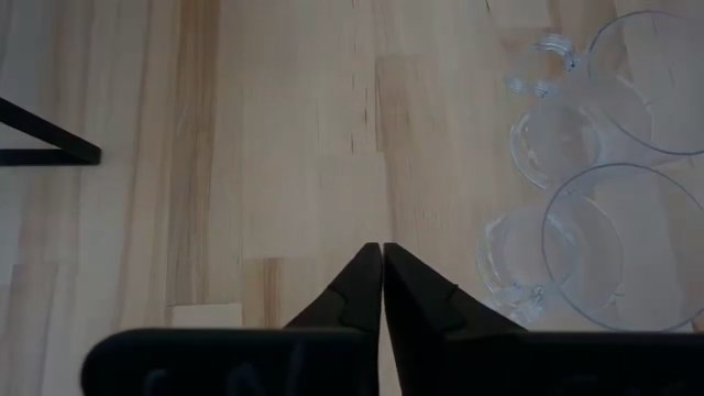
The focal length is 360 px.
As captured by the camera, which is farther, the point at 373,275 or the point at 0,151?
the point at 0,151

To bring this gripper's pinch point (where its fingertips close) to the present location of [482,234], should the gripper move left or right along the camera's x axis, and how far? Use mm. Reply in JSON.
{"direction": "right", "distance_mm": 72}

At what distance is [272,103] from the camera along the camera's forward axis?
0.240 m

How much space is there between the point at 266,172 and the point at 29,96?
0.168 metres

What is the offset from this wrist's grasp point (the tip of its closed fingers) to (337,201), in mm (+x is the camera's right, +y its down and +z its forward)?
(-21, -19, 119)

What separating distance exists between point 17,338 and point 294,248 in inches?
6.54

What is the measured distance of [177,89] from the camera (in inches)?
9.44

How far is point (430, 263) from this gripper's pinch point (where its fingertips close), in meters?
0.121

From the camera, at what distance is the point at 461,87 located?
24.9 centimetres

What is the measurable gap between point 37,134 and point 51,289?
0.094 m

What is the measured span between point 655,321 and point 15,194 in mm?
408

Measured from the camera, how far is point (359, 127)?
0.786 ft

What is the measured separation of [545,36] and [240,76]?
0.222 m

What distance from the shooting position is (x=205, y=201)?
0.737ft

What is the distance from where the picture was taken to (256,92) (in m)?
0.242

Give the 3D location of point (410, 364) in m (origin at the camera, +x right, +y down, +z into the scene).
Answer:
(0.012, 0.034, 0.074)

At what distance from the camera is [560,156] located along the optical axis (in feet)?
0.791

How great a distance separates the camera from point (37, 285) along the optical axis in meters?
0.210

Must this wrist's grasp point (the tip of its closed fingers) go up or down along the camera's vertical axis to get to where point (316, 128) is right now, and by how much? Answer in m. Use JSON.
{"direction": "up", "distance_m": 0.068}

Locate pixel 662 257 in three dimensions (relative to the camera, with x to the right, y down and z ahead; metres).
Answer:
(0.201, 0.037, 0.229)

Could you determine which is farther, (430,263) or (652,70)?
(652,70)

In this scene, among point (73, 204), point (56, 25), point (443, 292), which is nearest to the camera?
point (443, 292)

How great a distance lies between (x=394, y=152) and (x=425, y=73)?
6.4cm

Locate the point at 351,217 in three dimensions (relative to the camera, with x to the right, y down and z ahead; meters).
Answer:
(-0.002, 0.010, 0.227)

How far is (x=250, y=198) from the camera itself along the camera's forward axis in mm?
226

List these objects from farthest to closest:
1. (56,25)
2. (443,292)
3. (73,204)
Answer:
(56,25) > (73,204) > (443,292)

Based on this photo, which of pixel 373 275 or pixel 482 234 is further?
pixel 482 234
